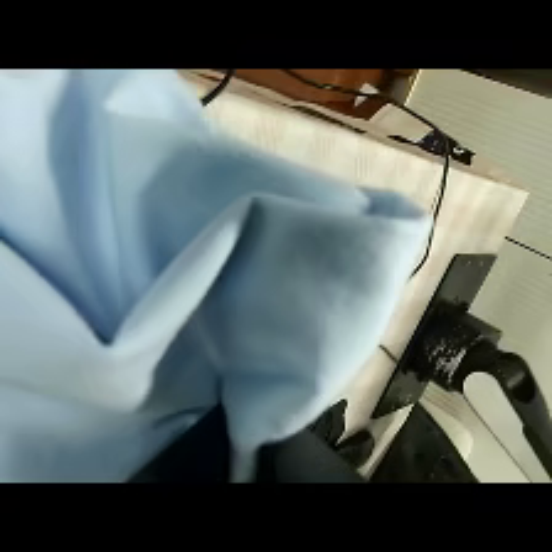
Tell me the distance from the viewpoint to the spot at pixel (466,333). A rough figure will do. Tell me briefly.
I'd say 1.01 m.
